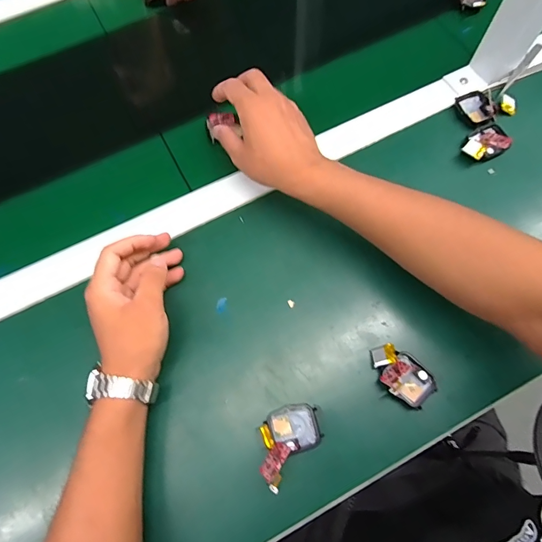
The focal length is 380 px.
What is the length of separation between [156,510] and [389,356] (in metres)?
0.24

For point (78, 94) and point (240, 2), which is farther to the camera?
point (78, 94)

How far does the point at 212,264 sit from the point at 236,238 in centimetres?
3.9

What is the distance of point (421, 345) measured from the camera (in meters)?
0.37

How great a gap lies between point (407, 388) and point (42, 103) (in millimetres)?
1293

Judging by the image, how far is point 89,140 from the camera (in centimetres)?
125.8

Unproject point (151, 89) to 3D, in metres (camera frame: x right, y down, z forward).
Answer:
(-0.318, -0.483, 1.007)

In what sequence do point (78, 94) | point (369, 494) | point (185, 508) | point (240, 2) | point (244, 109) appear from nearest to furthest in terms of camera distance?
point (185, 508), point (244, 109), point (369, 494), point (240, 2), point (78, 94)

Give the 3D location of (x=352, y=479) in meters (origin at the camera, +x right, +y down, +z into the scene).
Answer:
(0.070, 0.181, 0.329)

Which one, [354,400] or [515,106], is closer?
[354,400]

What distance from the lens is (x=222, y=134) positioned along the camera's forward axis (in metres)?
0.40

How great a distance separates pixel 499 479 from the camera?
341 mm

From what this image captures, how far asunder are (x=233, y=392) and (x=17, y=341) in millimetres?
226

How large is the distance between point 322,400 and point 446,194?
0.926ft

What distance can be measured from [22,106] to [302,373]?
1224 millimetres

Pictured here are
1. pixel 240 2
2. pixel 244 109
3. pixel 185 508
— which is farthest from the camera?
pixel 240 2

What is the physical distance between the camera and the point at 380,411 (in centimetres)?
35.0

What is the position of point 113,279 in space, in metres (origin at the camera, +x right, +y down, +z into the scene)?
(-0.135, 0.007, 0.325)

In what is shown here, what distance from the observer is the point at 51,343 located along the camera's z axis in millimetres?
387

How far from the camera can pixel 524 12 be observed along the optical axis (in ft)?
1.32

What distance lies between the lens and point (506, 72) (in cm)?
46.4

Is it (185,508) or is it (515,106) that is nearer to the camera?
(185,508)

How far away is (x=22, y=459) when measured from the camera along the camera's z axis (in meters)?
0.35
